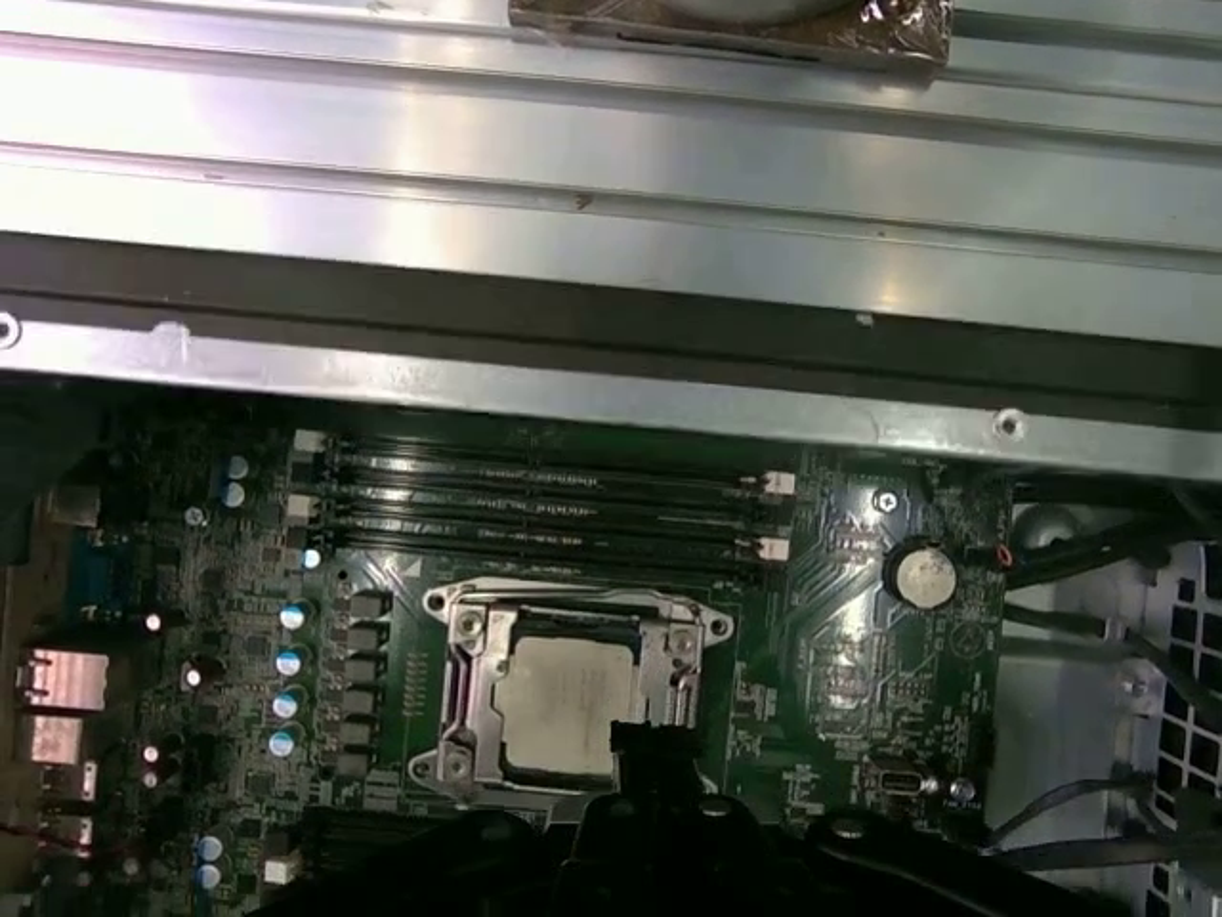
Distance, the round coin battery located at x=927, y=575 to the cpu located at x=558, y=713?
Around 131 millimetres
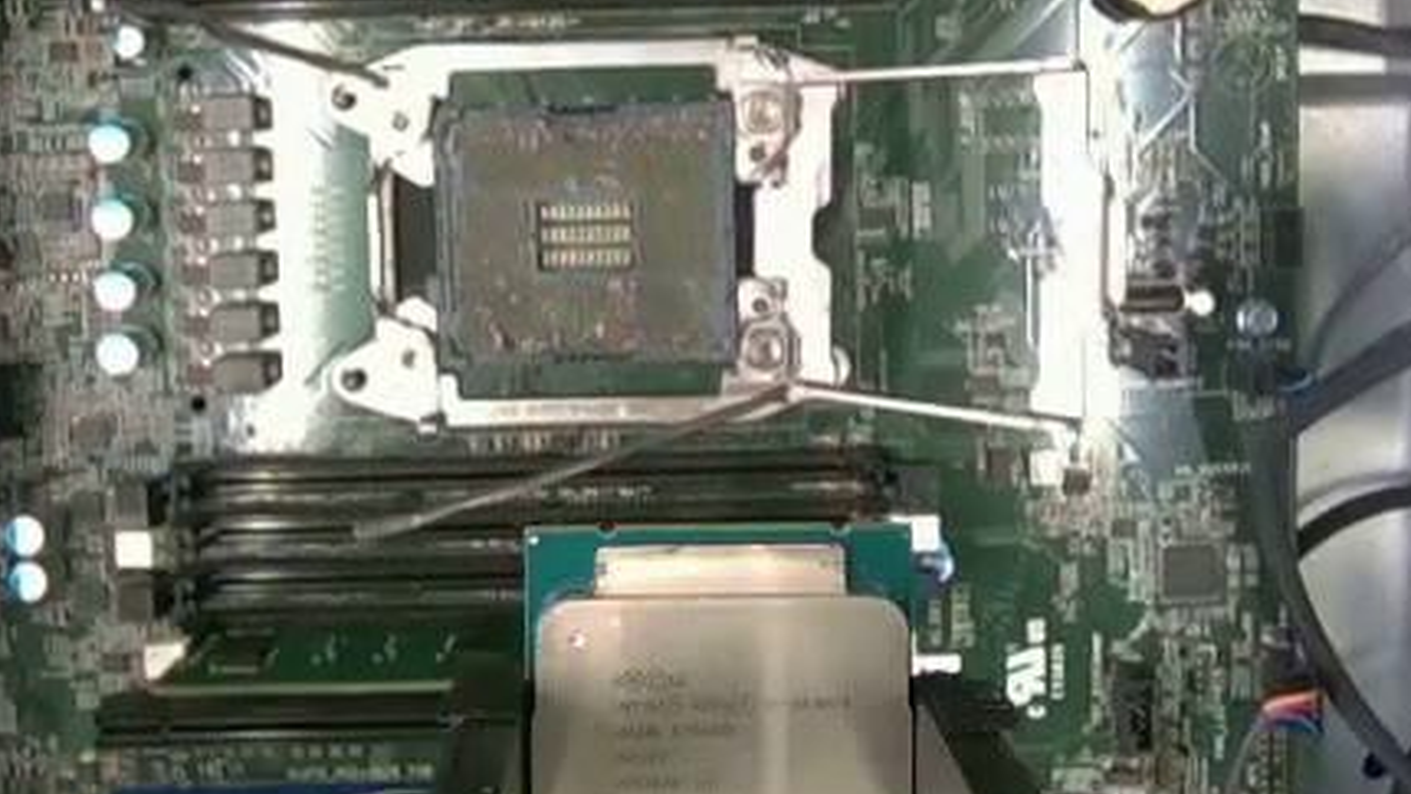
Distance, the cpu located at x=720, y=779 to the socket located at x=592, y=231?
Around 132 millimetres
